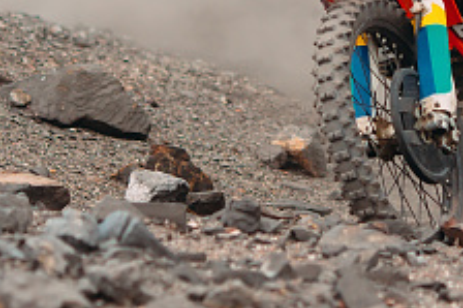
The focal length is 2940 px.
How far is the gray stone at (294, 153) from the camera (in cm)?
1257.8
